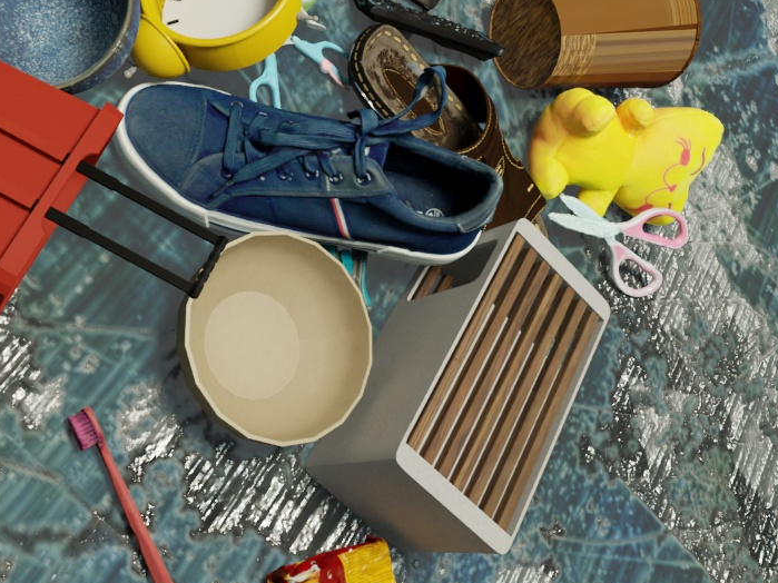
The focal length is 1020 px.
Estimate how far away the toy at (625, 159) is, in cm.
98.8
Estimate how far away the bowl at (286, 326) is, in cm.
73.6
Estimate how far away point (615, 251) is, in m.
0.964
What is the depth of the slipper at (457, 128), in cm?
87.6
